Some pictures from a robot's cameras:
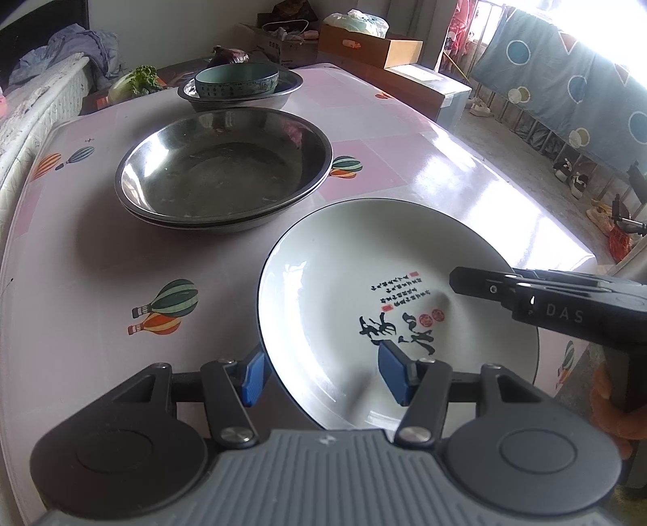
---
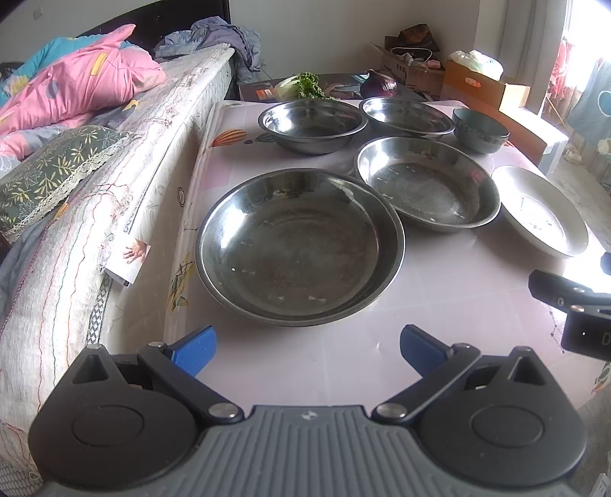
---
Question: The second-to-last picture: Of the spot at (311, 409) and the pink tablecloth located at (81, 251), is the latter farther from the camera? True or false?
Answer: true

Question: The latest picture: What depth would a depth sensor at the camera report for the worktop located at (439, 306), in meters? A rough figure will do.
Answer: Roughly 0.25 meters.

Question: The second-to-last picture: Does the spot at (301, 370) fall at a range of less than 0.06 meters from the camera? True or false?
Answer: false

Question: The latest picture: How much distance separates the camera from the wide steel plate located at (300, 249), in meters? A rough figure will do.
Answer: Close to 0.30 meters.

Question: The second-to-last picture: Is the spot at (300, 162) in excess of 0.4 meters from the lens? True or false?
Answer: false

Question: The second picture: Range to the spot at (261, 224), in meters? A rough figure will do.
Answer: About 0.32 meters.

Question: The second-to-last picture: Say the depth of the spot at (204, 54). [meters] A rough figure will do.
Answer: I'd say 1.38 meters.

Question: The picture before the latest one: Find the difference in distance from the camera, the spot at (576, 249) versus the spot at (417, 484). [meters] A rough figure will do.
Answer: It's 0.26 meters deeper.

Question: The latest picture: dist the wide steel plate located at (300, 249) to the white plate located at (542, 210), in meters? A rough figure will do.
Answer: My estimate is 0.38 meters.

